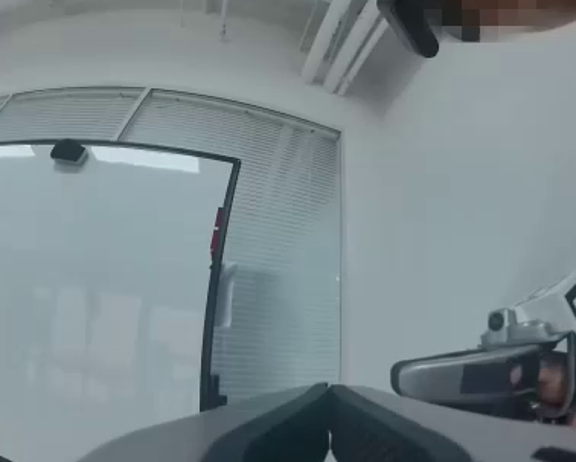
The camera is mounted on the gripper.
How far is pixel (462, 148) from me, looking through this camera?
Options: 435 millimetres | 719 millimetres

719 millimetres

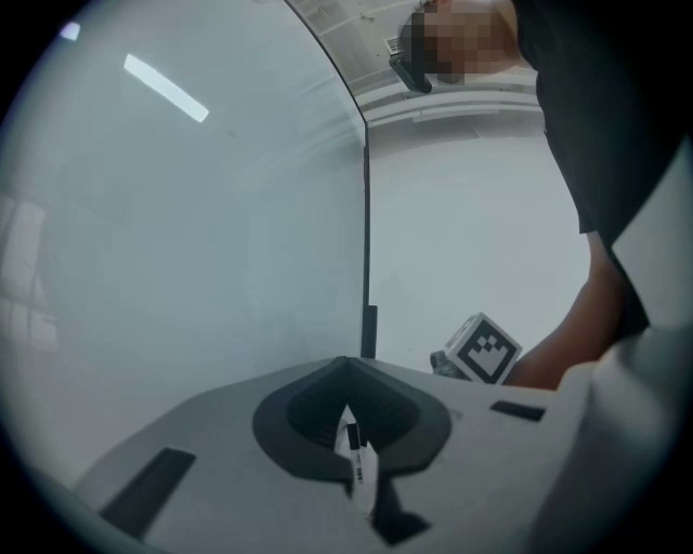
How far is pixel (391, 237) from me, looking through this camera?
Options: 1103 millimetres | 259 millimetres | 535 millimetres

1103 millimetres

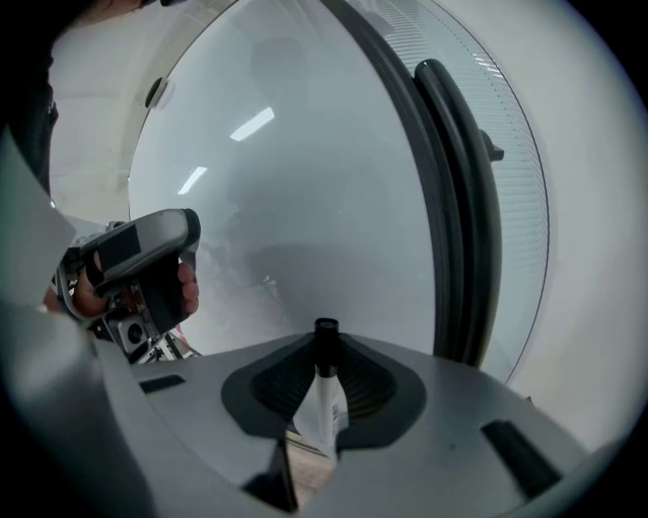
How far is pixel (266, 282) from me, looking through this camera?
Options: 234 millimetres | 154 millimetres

154 millimetres

